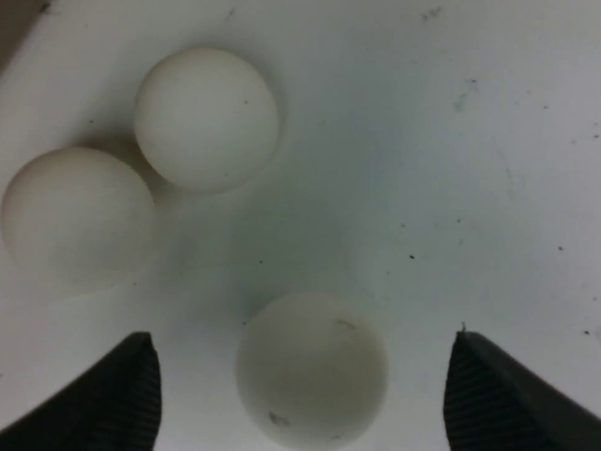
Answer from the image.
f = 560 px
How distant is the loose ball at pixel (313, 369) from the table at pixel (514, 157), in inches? roughly 3.8 inches
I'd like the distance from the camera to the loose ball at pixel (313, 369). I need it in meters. 0.129 meters.
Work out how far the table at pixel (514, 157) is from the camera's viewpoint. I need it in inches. Looks like 7.0 inches.
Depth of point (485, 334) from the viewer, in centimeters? About 16.7 centimeters from the camera.
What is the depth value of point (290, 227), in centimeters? Roughly 17.4 centimeters.
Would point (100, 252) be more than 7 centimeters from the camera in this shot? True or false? True.
